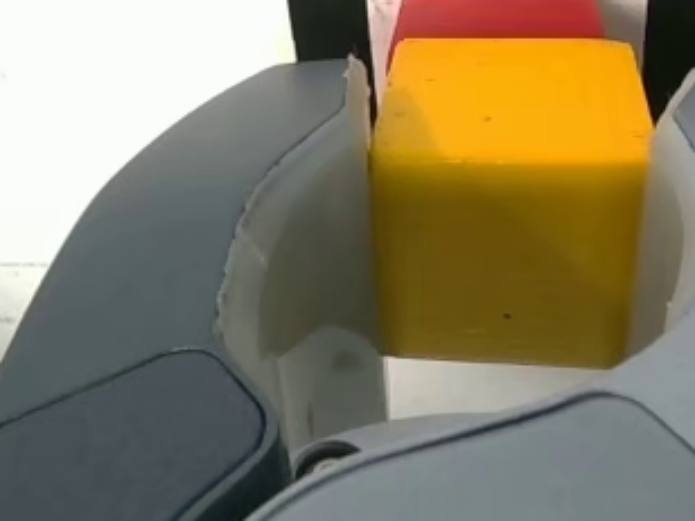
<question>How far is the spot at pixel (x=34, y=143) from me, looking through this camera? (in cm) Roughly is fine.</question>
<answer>Roughly 23 centimetres from the viewpoint.</answer>
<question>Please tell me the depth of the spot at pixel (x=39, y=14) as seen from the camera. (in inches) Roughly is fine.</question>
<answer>The spot at pixel (x=39, y=14) sits about 8 inches away.</answer>
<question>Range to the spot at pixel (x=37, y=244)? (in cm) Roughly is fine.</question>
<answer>I'd say 25 centimetres.</answer>
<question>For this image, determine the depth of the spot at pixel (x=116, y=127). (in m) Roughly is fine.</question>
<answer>Roughly 0.22 metres.</answer>
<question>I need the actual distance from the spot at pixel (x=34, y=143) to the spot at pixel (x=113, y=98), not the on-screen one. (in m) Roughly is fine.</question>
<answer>That's roughly 0.03 metres.</answer>
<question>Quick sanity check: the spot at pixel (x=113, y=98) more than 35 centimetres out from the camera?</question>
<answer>No</answer>
